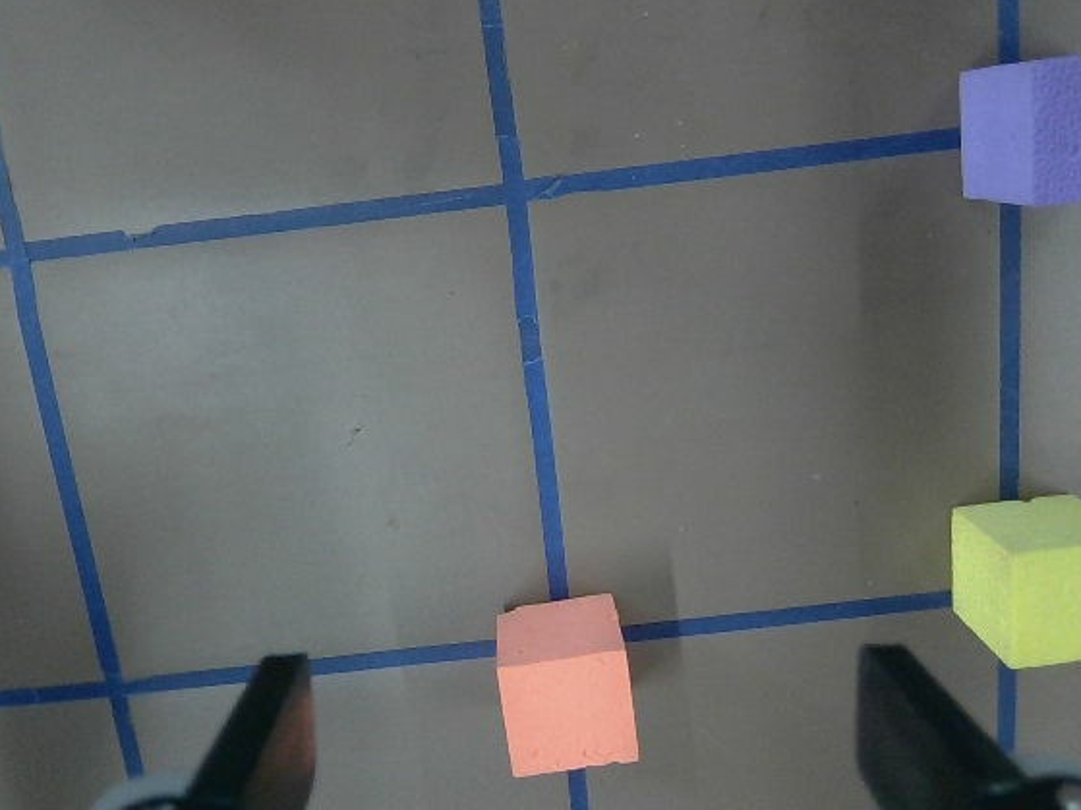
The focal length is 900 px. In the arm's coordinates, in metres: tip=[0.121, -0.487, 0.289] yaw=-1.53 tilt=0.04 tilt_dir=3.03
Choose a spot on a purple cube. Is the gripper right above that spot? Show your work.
Purple cube: at (1043, 124)
Going straight down, the gripper lands at: (541, 375)
Offset right in the picture ≈ 0.205 m
Offset up in the picture ≈ 0.113 m
Picture right, in the arm's axes = (cos(yaw), sin(yaw)) = (cos(-1.53), sin(-1.53)) = (0.041, -0.999)
Picture up, in the arm's axes = (-sin(yaw), cos(yaw)) = (0.999, 0.041)
Move = offset right × picture right + offset up × picture up = 0.205 × (0.041, -0.999) + 0.113 × (0.999, 0.041) = (0.121, -0.200) m
Target = tip + move = (0.121, -0.487) + (0.121, -0.200) = (0.242, -0.687) m
Distance to move = √(0.121² + (-0.200)²) = 0.234 m
Lined up (within 0.02 m)? 0.234 ≥ 0.02, so no
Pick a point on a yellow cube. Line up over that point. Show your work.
Yellow cube: at (1039, 567)
Going straight down, the gripper lands at: (541, 375)
Offset right in the picture ≈ 0.225 m
Offset up in the picture ≈ -0.084 m
Picture right, in the arm's axes = (cos(yaw), sin(yaw)) = (cos(-1.53), sin(-1.53)) = (0.041, -0.999)
Picture up, in the arm's axes = (-sin(yaw), cos(yaw)) = (0.999, 0.041)
Move = offset right × picture right + offset up × picture up = 0.225 × (0.041, -0.999) + (-0.084) × (0.999, 0.041) = (-0.075, -0.228) m
Target = tip + move = (0.121, -0.487) + (-0.075, -0.228) = (0.046, -0.715) m
Distance to move = √((-0.075)² + (-0.228)²) = 0.240 m
Lined up already (within 0.02 m)? 0.240 ≥ 0.02, so no
